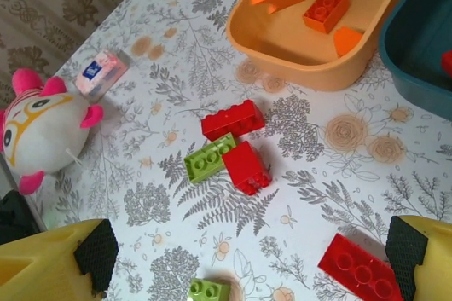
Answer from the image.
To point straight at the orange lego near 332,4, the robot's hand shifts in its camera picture up.
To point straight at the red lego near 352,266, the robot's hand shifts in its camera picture down.
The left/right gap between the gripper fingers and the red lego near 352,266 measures 81 mm to the right.
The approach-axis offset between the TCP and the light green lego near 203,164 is 237 mm.
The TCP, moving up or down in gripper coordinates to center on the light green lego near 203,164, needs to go 141 mm down.
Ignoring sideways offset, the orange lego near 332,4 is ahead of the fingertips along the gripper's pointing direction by 328 mm.
